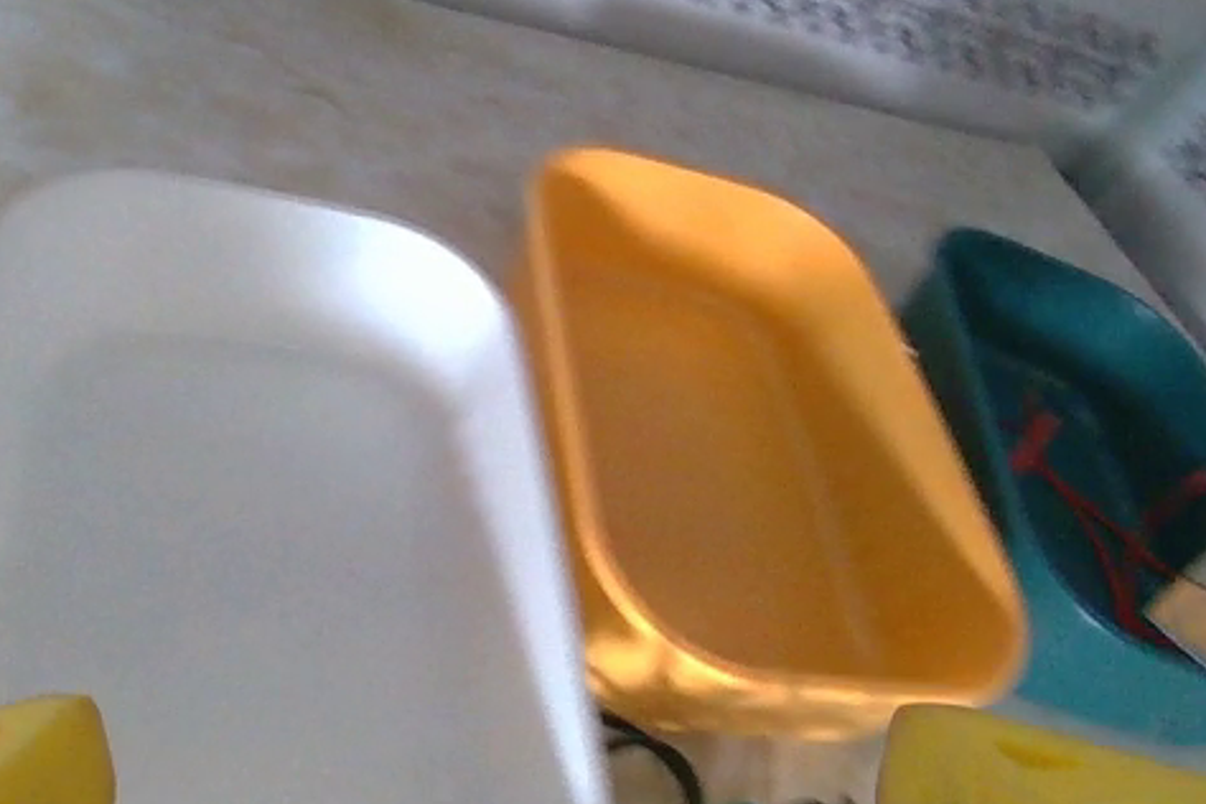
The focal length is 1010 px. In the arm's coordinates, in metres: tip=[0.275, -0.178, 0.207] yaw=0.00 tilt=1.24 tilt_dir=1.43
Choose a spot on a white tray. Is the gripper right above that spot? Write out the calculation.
White tray: pixel (202, 484)
Going straight down, the gripper lands: below the picture
Gap right in the picture ~ -0.025 m
Gap up in the picture ~ 0.161 m
Picture right, in the arm's axes = (cos(yaw), sin(yaw)) = (cos(0.00), sin(0.00)) = (1.000, 0.000)
Picture up, in the arm's axes = (-sin(yaw), cos(yaw)) = (0.000, 1.000)
Move = gap right * picture right + gap up * picture up = -0.025 * (1.000, 0.000) + 0.161 * (0.000, 1.000) = (-0.025, 0.161) m
Goal = tip + move = (0.275, -0.178) + (-0.025, 0.161) = (0.250, -0.017) m
Distance to move = sqrt((-0.025)**2 + 0.161**2) = 0.163 m
Lined up (within 0.02 m)? 0.163 >= 0.02, so no
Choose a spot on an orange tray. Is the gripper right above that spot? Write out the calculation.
Orange tray: pixel (734, 459)
Going straight down, the gripper lands: below the picture
Gap right in the picture ~ 0.184 m
Gap up in the picture ~ 0.231 m
Picture right, in the arm's axes = (cos(yaw), sin(yaw)) = (cos(0.00), sin(0.00)) = (1.000, 0.000)
Picture up, in the arm's axes = (-sin(yaw), cos(yaw)) = (0.000, 1.000)
Move = gap right * picture right + gap up * picture up = 0.184 * (1.000, 0.000) + 0.231 * (0.000, 1.000) = (0.184, 0.231) m
Goal = tip + move = (0.275, -0.178) + (0.184, 0.231) = (0.459, 0.053) m
Distance to move = sqrt(0.184**2 + 0.231**2) = 0.295 m
Lined up (within 0.02 m)? 0.295 >= 0.02, so no
